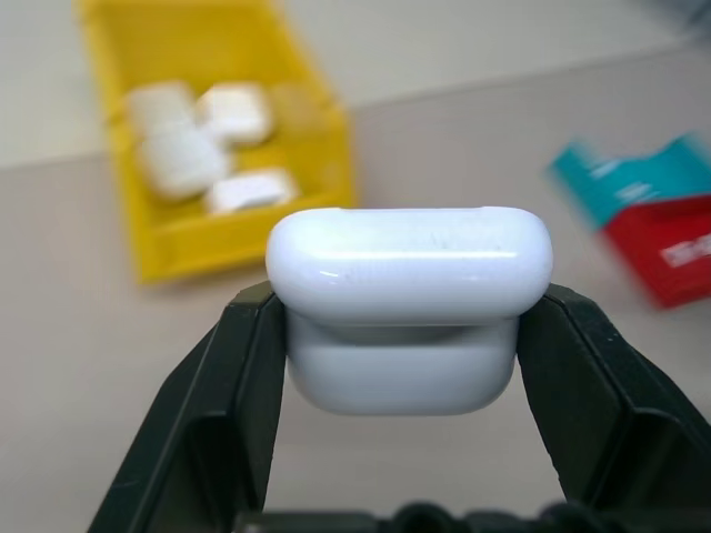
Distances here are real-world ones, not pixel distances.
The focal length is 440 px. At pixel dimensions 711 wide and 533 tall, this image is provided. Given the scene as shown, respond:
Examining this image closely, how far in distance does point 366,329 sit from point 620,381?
0.140 feet

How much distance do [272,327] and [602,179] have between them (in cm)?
33.6

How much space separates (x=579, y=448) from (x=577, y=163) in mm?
328

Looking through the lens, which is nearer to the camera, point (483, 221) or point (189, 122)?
point (483, 221)

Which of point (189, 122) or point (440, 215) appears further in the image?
point (189, 122)

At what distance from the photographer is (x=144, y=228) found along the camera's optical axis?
0.19 meters

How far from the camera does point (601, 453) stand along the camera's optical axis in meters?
0.06

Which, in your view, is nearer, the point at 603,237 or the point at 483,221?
the point at 483,221

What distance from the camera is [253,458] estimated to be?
2.57 inches

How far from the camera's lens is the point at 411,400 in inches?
3.52

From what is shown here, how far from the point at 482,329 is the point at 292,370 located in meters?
0.04

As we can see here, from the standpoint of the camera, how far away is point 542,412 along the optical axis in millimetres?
79

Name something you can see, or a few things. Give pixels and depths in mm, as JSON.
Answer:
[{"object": "white case", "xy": [409, 300], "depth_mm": 75}]

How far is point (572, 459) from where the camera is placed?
7.0 centimetres

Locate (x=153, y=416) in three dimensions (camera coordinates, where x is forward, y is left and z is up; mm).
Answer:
(61, 28, -21)

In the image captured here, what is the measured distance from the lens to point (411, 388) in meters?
0.09

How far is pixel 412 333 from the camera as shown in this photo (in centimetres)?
8.5

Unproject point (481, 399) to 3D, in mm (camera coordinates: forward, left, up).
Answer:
(90, -26, -27)
